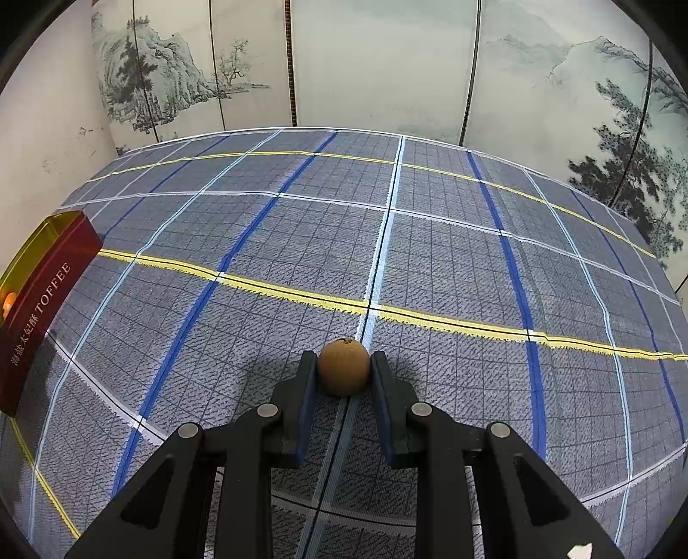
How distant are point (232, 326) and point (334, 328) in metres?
0.059

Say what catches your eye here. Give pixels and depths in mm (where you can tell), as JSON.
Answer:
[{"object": "tin", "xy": [41, 310]}, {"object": "painted folding screen", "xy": [379, 65]}, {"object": "checked blue-grey cloth", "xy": [430, 258], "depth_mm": 177}, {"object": "small brown fruit", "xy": [343, 371], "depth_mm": 107}]

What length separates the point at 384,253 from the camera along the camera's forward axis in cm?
18.1

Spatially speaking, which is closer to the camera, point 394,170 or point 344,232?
point 344,232

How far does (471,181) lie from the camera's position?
0.265m

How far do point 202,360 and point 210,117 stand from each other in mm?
1227

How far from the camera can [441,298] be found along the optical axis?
155 millimetres

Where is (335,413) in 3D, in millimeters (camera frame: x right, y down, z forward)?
(-3, 56, 113)

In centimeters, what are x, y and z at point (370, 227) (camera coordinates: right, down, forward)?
(2.3, -5.0, 19.9)

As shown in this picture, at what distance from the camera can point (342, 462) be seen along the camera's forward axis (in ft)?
0.321

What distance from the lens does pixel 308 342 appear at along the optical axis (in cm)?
13.7

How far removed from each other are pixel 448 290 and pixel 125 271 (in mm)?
258

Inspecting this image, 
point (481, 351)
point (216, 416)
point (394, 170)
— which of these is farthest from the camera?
point (394, 170)

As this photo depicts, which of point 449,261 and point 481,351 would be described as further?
point 449,261

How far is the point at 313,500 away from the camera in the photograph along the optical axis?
0.086 m

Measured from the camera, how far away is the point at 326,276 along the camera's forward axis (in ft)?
0.545

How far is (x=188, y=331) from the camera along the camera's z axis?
0.457ft
